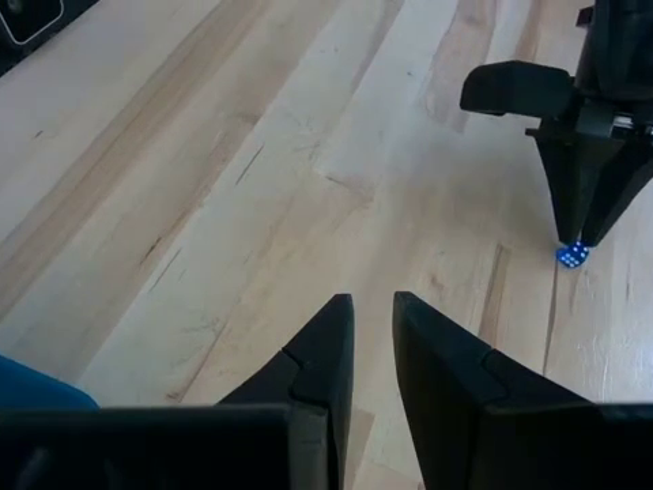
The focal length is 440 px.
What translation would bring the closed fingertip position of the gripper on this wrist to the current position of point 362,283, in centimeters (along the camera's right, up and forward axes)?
(0.7, -0.4, 14.6)

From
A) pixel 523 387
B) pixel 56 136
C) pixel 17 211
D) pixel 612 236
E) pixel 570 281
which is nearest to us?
pixel 523 387

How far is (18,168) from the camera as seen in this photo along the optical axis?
24.0 cm

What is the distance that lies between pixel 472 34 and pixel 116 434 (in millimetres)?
443

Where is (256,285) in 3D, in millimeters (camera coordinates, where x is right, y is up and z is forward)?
(-37, -21, 239)

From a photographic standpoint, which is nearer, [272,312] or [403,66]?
[272,312]

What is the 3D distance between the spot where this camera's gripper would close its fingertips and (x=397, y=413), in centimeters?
13.6

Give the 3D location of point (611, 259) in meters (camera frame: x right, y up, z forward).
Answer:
(0.203, -0.010, 0.307)

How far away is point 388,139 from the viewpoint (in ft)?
1.022

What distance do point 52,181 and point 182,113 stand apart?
0.085m

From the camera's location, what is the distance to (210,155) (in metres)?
0.271

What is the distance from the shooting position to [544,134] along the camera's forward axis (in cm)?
26.8

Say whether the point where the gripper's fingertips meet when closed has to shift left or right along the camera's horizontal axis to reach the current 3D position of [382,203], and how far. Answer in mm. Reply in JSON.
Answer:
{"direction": "right", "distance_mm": 23}

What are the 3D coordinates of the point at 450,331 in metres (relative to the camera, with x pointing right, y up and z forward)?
(0.023, -0.016, 0.081)

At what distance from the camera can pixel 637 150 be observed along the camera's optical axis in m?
0.265

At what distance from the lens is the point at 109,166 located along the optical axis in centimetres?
25.2

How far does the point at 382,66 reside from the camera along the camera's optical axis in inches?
13.67

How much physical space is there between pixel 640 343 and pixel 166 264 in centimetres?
29.6

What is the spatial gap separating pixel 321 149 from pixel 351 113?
43 millimetres

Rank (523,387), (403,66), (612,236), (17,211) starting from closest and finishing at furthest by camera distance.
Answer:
(523,387) < (17,211) < (612,236) < (403,66)

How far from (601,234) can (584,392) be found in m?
0.103

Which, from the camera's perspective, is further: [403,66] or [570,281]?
[403,66]

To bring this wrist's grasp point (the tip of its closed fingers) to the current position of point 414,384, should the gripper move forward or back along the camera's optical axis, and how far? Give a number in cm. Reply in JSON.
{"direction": "back", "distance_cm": 2.4}

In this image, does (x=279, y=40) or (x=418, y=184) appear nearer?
(x=418, y=184)

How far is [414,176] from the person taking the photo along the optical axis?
301 millimetres

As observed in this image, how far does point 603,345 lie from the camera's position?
0.892 ft

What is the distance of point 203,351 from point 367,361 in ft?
0.276
